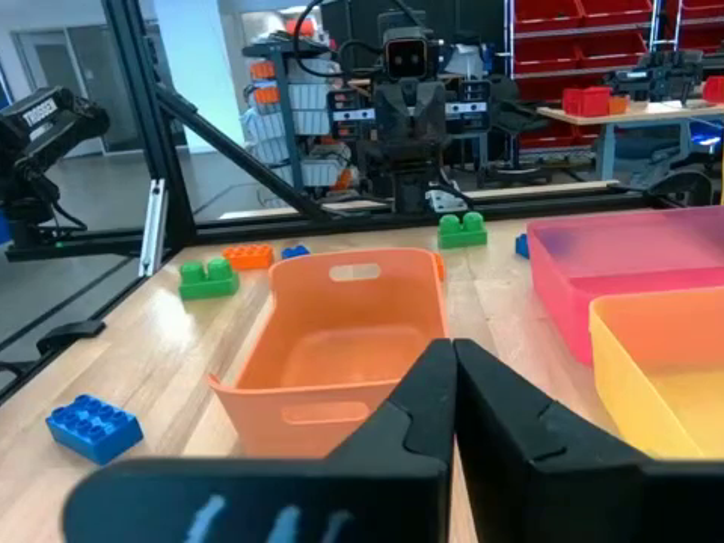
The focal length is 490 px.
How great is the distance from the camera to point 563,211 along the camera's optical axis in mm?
707

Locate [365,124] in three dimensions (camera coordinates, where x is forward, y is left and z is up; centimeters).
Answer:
(59.6, -0.6, 17.8)

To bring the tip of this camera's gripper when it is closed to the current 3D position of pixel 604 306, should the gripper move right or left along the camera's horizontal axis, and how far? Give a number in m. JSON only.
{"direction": "right", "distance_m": 0.151}

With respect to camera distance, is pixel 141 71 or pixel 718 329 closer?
pixel 718 329

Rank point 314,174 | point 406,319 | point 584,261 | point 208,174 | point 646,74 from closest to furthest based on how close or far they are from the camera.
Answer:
point 406,319 → point 584,261 → point 646,74 → point 314,174 → point 208,174

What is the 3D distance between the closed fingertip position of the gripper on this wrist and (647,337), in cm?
29.7

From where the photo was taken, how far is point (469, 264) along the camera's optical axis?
58.3cm

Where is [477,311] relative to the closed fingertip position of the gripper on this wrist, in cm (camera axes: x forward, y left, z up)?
(36.7, -9.5, -2.0)

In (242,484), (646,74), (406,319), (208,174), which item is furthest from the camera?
(208,174)

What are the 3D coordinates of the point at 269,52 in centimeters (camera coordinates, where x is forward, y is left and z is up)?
(254.6, 47.0, 112.4)

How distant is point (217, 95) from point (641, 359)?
14.113 feet

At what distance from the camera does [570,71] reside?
372.0 cm

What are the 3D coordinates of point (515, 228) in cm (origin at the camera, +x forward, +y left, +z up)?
(68.2, -21.9, 6.1)

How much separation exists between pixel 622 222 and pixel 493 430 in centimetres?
49.1

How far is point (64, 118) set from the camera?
784 mm

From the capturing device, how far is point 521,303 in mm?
476

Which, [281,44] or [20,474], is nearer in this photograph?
[20,474]

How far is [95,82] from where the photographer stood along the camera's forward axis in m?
4.186

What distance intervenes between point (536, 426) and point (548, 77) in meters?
4.303

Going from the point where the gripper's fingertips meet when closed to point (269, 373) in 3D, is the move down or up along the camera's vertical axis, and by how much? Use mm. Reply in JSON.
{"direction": "down", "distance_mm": 57}

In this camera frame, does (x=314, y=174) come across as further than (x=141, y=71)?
Yes

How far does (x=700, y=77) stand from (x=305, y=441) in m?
2.951

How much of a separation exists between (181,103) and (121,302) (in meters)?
0.293

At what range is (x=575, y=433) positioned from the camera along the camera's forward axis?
0.199 ft

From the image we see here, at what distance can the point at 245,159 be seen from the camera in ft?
2.388

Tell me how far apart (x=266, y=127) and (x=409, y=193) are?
2211 millimetres

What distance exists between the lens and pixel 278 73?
2562 millimetres
